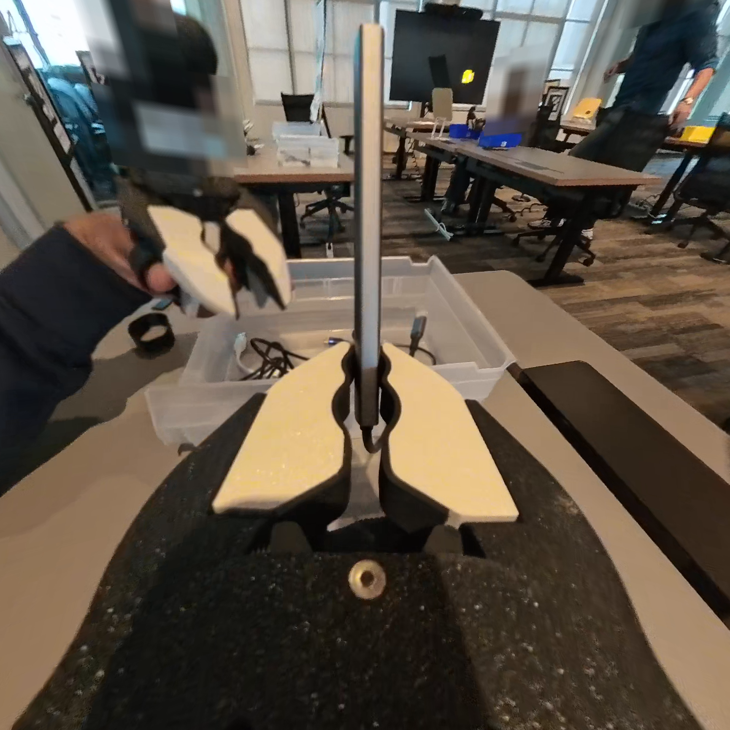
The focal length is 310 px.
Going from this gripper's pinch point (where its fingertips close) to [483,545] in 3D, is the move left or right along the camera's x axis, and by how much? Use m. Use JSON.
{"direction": "right", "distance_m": 0.022}

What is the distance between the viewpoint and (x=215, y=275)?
18.3cm

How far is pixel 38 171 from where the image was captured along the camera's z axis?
8.333 feet

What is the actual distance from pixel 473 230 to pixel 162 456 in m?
3.34

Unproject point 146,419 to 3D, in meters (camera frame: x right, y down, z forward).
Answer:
(-0.227, 0.057, 0.318)

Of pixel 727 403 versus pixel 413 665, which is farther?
pixel 727 403

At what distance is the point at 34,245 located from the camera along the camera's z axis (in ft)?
0.74

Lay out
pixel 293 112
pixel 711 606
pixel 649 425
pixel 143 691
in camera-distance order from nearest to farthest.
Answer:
pixel 143 691, pixel 711 606, pixel 649 425, pixel 293 112

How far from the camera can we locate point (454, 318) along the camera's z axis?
0.35 meters

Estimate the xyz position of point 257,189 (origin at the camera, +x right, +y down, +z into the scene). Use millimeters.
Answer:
(-511, -829, 1451)

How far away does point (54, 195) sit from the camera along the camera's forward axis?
2683 mm

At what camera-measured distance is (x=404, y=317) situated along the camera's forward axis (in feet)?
1.46

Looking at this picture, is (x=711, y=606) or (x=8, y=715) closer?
(x=8, y=715)

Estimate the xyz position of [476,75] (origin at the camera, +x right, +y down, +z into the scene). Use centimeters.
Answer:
(176.7, -459.3, 486.5)

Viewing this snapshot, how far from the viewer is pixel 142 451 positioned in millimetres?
290

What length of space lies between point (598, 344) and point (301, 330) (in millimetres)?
426

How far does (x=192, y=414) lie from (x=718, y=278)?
3.81 meters

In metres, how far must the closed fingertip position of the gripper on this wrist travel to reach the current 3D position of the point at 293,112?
3.45

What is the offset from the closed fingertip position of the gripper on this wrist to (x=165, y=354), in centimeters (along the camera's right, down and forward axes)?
(-25.8, -0.6, 25.0)

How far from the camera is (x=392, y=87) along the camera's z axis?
4.70 metres

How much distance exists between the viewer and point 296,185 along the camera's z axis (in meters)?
1.45

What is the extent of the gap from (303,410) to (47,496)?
312 mm

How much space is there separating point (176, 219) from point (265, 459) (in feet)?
0.64

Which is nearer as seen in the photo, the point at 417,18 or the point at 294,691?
the point at 294,691

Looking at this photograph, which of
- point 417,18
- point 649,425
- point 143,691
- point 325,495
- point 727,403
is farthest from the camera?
point 417,18

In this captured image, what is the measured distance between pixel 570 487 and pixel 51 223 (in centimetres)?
391.1

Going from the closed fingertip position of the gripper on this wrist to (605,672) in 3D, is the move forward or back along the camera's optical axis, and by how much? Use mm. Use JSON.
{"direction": "back", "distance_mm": 103}
